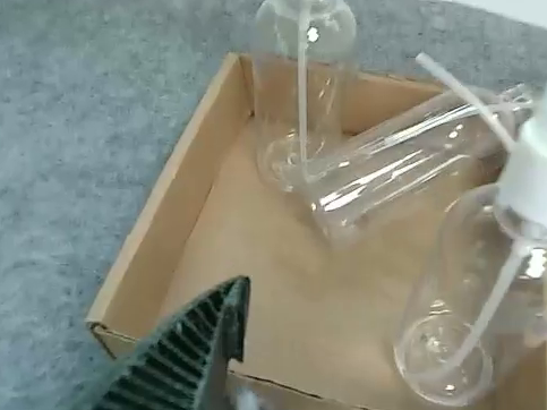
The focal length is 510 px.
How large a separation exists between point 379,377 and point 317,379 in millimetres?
24

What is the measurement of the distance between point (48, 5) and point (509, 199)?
333 millimetres

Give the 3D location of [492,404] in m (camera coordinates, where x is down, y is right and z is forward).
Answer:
(0.073, 0.079, 0.184)

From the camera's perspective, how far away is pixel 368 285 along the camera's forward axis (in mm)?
218

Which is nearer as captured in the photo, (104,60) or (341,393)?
(341,393)

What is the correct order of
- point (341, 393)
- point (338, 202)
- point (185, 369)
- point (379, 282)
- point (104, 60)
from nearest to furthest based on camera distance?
1. point (185, 369)
2. point (341, 393)
3. point (379, 282)
4. point (338, 202)
5. point (104, 60)

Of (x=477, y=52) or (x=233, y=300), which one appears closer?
(x=233, y=300)

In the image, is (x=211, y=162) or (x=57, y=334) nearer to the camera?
(x=57, y=334)

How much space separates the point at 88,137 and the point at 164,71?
0.062 metres

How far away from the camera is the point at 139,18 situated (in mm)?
335

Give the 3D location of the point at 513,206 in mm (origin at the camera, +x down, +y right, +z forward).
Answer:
(0, 54, 113)

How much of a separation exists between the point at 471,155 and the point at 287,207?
9.3 cm

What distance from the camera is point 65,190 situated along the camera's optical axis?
25.3cm

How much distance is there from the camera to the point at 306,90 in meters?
0.201

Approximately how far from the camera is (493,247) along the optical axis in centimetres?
13.1

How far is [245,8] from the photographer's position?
0.341m

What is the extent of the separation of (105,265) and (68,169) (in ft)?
0.204

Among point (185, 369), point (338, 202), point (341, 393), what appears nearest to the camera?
point (185, 369)

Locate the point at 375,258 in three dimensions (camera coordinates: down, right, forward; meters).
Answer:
(0.024, 0.045, 0.225)

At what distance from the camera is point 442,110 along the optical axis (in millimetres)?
225

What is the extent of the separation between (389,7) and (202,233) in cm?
21.2

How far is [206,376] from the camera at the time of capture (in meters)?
0.097

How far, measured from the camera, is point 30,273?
0.227 metres
